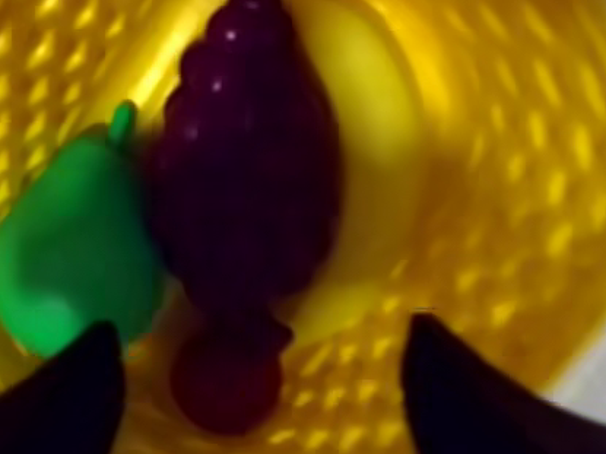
Quick one: depth of the point at [291, 450], in centimeters? Say it as you would aloud.

twenty centimetres

Find the smooth green pear and give the pixel.

[70, 250]

How far is the point at [253, 278] from me, looking through this camera, in centimeters? Say it as you would aloud.

eighteen centimetres

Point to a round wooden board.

not in this picture

Give the pixel coordinates of the small red fruit.

[224, 383]

Has the yellow basket located at [538, 155] got more than 40 centimetres of space between it and the camera?

no

